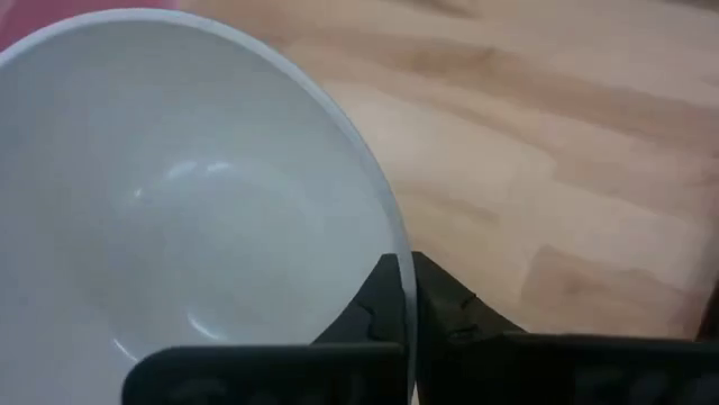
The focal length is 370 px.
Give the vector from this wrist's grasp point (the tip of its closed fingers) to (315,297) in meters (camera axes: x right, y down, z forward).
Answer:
(-0.027, 0.015, 0.023)

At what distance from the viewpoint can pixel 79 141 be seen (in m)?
0.122

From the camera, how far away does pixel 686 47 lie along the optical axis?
22.9 centimetres

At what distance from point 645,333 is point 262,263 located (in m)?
0.249

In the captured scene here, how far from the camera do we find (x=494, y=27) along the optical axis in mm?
249

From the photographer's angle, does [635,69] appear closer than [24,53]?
No

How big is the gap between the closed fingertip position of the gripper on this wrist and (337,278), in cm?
2.6

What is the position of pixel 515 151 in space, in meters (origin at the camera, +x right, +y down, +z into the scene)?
(0.106, -0.036, 0.247)

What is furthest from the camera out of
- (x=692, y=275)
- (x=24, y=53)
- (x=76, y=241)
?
(x=692, y=275)

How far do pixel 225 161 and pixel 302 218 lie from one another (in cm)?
3.5

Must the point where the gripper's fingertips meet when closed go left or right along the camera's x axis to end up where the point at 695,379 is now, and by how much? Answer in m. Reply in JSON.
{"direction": "right", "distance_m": 0.023}

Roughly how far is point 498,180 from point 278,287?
176 millimetres

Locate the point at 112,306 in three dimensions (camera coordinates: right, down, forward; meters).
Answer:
(-0.097, 0.040, 0.142)

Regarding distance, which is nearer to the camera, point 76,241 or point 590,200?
point 76,241

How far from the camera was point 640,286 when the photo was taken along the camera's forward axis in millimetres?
233

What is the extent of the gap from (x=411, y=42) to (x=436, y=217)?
4.96 inches

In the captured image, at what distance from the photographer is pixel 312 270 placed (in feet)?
0.428

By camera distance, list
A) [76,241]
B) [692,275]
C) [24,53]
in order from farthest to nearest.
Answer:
[692,275], [76,241], [24,53]

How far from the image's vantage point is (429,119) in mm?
257

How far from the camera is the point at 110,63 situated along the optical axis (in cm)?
10.6

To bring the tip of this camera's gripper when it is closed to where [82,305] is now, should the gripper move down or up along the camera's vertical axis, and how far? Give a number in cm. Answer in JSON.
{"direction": "down", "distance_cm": 2.0}

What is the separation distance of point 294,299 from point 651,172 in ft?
0.788

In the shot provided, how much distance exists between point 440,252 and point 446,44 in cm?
14.6

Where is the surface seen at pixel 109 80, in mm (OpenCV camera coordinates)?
(-77, -38, 111)

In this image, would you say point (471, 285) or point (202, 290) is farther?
point (471, 285)

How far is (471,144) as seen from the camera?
252 millimetres

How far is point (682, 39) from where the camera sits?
22.9 cm
